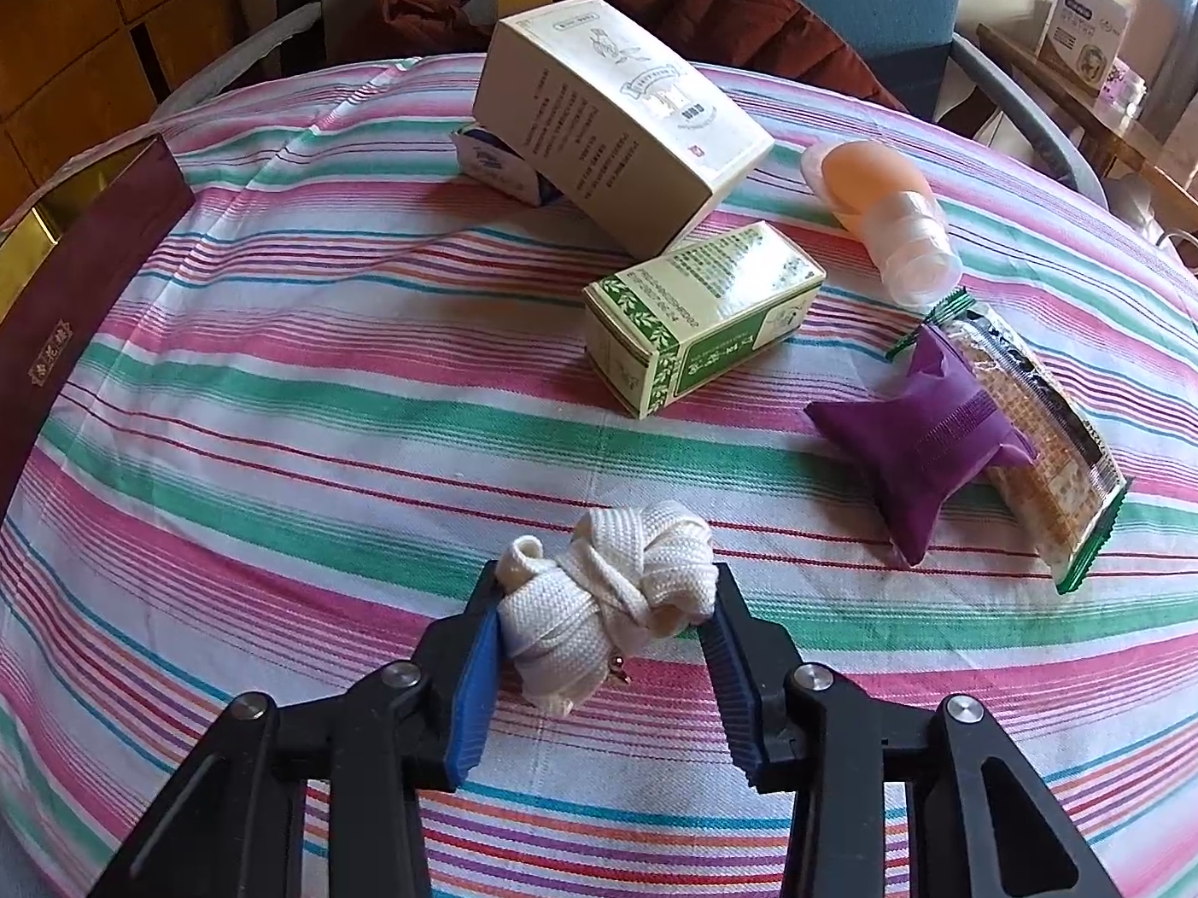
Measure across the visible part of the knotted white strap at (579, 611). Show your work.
True span ~ 4.5 cm
Opposite edges: (504, 640), (712, 562)
Span in pixels = sqrt((712 - 504)**2 + (640 - 562)**2) = 222 px
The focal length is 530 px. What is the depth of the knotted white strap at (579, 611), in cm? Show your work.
Distance from the camera = focal length * true span / span in pixels = 530 * 4.5 / 222 = 10.7 cm
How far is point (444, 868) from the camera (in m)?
0.087
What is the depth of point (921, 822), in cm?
5.5
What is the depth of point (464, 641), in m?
0.088
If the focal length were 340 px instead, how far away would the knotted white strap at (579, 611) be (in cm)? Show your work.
Distance from the camera = focal length * true span / span in pixels = 340 * 4.5 / 222 = 6.9 cm
